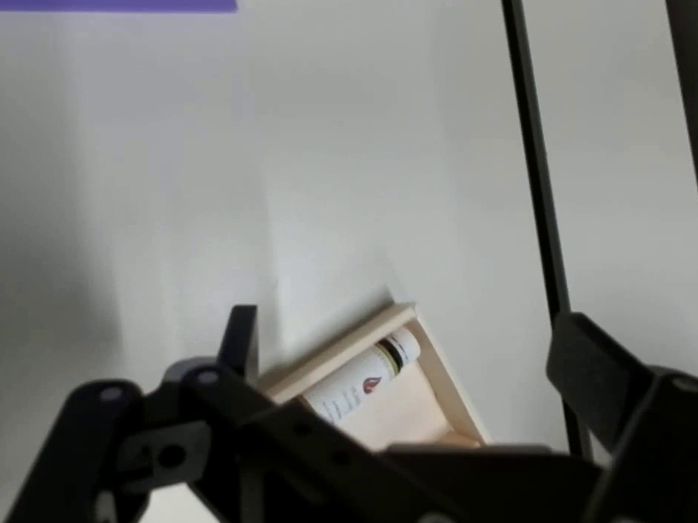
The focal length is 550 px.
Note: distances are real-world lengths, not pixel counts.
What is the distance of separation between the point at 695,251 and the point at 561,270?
140mm

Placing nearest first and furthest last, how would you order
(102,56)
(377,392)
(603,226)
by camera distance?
(102,56)
(377,392)
(603,226)

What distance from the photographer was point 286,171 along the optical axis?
1.033 feet

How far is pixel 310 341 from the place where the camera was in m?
0.310

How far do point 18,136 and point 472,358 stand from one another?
288mm

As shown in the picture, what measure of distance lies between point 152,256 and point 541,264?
260mm

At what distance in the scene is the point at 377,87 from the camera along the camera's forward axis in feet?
1.141

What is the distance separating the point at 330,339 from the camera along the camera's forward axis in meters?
0.315

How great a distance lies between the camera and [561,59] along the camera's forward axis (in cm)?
41.9

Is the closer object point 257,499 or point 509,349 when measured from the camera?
point 257,499

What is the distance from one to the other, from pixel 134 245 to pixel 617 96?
14.81 inches

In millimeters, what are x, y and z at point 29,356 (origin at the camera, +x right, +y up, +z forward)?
(-152, -45, 248)

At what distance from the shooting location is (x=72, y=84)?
27.0 centimetres

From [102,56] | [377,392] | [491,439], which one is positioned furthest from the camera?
[491,439]

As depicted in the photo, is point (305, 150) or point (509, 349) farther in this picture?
point (509, 349)

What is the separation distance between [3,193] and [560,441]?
0.365m

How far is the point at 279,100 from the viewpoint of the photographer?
1.043ft

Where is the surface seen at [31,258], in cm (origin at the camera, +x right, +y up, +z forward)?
(-15.4, 0.1, 25.3)

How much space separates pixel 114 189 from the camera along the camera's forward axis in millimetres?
273

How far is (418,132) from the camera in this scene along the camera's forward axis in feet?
1.172

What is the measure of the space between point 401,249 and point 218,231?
0.114m

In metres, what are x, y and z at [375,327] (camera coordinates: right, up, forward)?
(0.014, -0.038, 0.312)

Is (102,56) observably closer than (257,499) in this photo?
No
